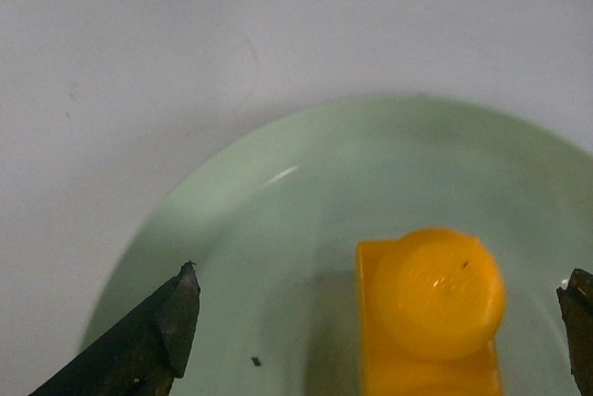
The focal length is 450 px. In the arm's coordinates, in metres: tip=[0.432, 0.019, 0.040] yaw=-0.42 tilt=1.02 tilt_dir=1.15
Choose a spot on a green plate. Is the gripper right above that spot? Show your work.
Green plate: pixel (252, 238)
Where the gripper would land: (376, 292)
Offset right in the image ≈ -0.036 m
Offset up in the image ≈ 0.027 m
Image right, in the arm's axes = (cos(yaw), sin(yaw)) = (cos(-0.42), sin(-0.42)) = (0.913, -0.408)
Image up, in the arm's axes = (-sin(yaw), cos(yaw)) = (0.408, 0.913)
Move = offset right × image right + offset up × image up = -0.036 × (0.913, -0.408) + 0.027 × (0.408, 0.913) = (-0.022, 0.039) m
New position = tip + move = (0.432, 0.019) + (-0.022, 0.039) = (0.410, 0.058) m
Distance to move = √((-0.022)² + 0.039²) = 0.045 m
Lined up (within 0.02 m)? 0.045 ≥ 0.02, so no
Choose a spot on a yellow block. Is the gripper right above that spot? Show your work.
Yellow block: pixel (433, 338)
Where the gripper would land: (376, 292)
Offset right in the image ≈ 0.010 m
Offset up in the image ≈ -0.012 m
Image right, in the arm's axes = (cos(yaw), sin(yaw)) = (cos(-0.42), sin(-0.42)) = (0.913, -0.408)
Image up, in the arm's axes = (-sin(yaw), cos(yaw)) = (0.408, 0.913)
Move = offset right × image right + offset up × image up = 0.010 × (0.913, -0.408) + (-0.012) × (0.408, 0.913) = (0.004, -0.015) m
New position = tip + move = (0.432, 0.019) + (0.004, -0.015) = (0.436, 0.004) m
Distance to move = √(0.004² + (-0.015)²) = 0.016 m
Lined up (within 0.02 m)? 0.016 < 0.02, so yes
